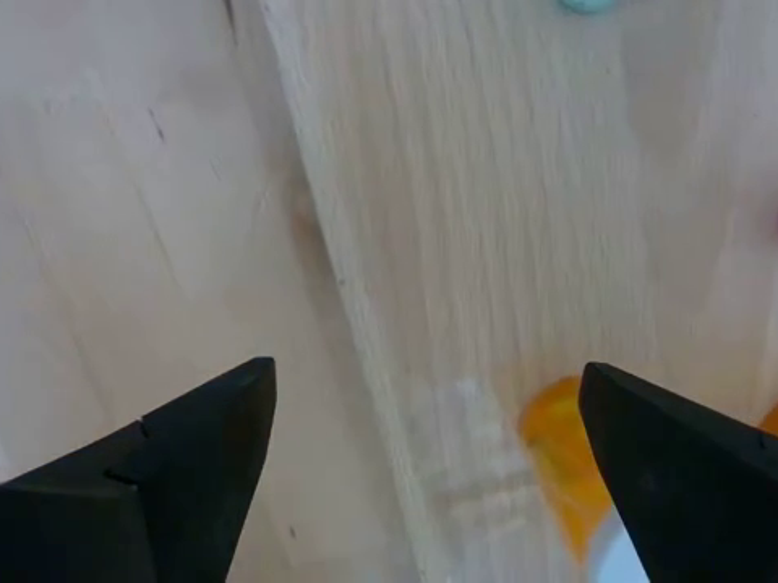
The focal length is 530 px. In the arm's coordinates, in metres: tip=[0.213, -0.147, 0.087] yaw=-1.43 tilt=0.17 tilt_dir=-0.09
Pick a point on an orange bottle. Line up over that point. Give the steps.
Orange bottle: at (564, 462)
Going straight down, the gripper lands at: (409, 326)
Gap right in the picture ≈ 0.048 m
Gap up in the picture ≈ -0.043 m
Picture right, in the arm's axes = (cos(yaw), sin(yaw)) = (cos(-1.43), sin(-1.43)) = (0.140, -0.990)
Picture up, in the arm's axes = (-sin(yaw), cos(yaw)) = (0.990, 0.140)
Move = gap right × picture right + gap up × picture up = 0.048 × (0.140, -0.990) + (-0.043) × (0.990, 0.140) = (-0.036, -0.054) m
Goal = tip + move = (0.213, -0.147) + (-0.036, -0.054) = (0.177, -0.201) m
Distance to move = √((-0.036)² + (-0.054)²) = 0.065 m
Lined up before moving (within 0.02 m)? 0.065 ≥ 0.02, so no
